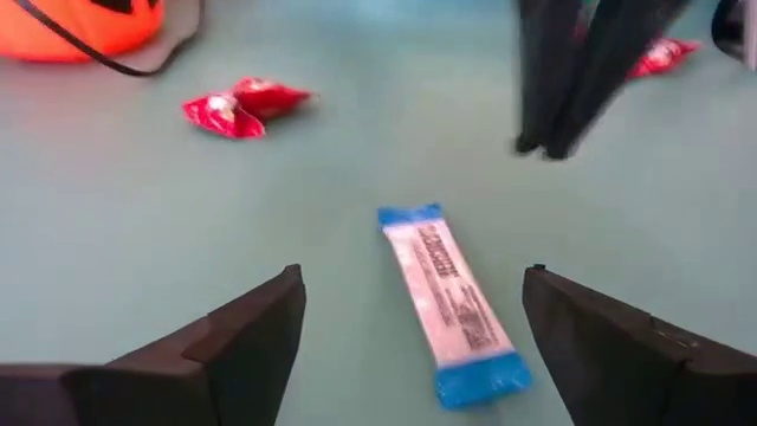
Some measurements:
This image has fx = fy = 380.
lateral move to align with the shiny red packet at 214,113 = Left: 11 centimeters.
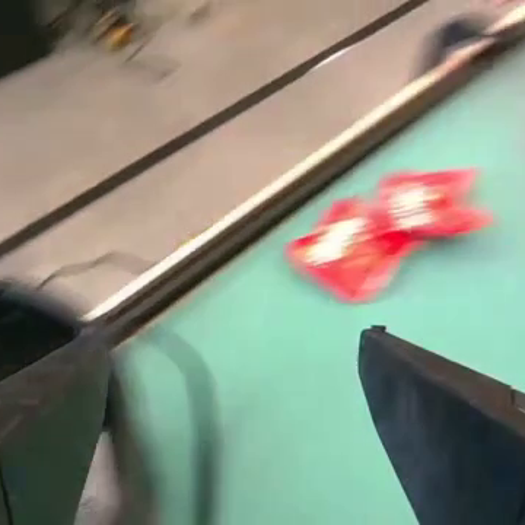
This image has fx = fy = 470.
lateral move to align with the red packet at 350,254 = Right: 11 centimeters.
